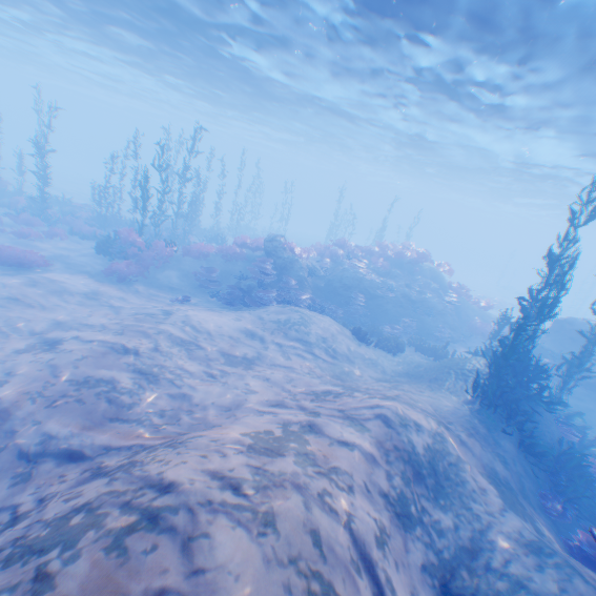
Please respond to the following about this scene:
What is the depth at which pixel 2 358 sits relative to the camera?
26.7 feet

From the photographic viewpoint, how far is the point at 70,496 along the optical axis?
12.7 ft

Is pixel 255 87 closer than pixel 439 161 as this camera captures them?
Yes

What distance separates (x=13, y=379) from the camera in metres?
7.17

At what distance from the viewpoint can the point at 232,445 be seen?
4.69 m

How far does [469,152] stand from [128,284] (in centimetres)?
2769

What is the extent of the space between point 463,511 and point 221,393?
550 cm

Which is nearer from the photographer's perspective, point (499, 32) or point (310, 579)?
point (310, 579)

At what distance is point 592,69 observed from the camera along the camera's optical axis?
39.0 ft

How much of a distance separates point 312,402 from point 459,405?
466cm

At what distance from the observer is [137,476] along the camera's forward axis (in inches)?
150

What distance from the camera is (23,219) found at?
20.5 metres

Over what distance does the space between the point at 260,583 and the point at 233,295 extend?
46.0 ft

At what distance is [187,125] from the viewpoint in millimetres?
68669

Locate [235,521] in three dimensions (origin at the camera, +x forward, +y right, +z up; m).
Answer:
(3.20, -0.60, -2.16)

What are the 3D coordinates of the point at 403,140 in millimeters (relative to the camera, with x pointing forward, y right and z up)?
(30087, 9303, 13912)

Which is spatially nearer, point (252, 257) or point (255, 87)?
point (252, 257)

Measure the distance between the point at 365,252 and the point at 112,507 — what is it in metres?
22.6

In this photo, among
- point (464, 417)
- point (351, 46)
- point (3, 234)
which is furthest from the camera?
point (3, 234)

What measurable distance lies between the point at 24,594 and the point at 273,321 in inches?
441

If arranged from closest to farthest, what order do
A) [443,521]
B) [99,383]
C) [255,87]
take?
[443,521] → [99,383] → [255,87]

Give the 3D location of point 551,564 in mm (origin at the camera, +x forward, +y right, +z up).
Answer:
(5210, 3987, -4207)

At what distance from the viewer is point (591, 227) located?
54.2 metres
